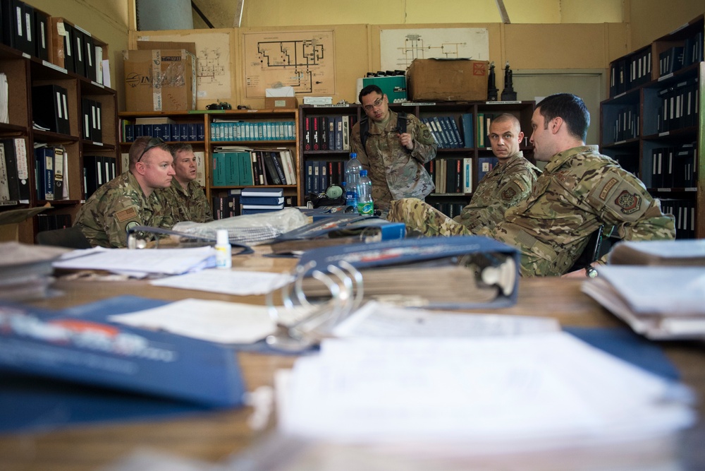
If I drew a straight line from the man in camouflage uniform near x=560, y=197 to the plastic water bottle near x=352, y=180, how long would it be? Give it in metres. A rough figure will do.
2.09
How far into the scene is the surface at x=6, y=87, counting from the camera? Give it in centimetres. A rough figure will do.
343
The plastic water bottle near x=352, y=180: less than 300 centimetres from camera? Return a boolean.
False
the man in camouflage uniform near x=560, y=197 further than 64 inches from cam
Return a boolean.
True
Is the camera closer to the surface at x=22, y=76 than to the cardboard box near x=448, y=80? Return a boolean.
True
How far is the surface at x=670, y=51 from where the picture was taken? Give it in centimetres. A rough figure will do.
379
